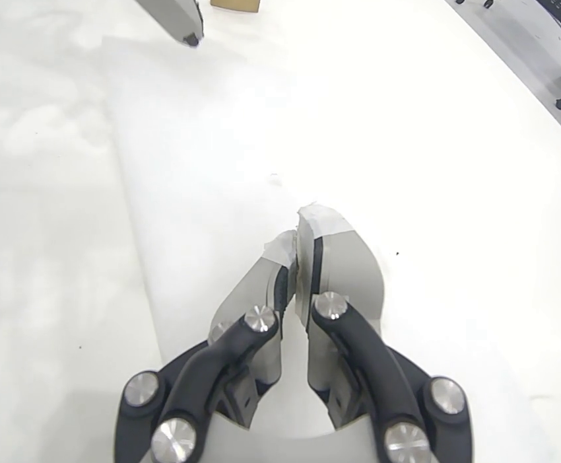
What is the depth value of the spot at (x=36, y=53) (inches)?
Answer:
Close to 8.2 in.
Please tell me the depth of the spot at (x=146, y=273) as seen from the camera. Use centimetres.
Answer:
It's roughly 16.8 cm from the lens.
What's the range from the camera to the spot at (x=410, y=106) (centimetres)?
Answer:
Approximately 29.4 cm.
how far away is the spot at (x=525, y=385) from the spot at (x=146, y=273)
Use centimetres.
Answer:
Straight line: 24.8 cm.
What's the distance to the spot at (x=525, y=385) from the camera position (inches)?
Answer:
7.8 in, roughly.
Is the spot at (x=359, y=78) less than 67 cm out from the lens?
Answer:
Yes
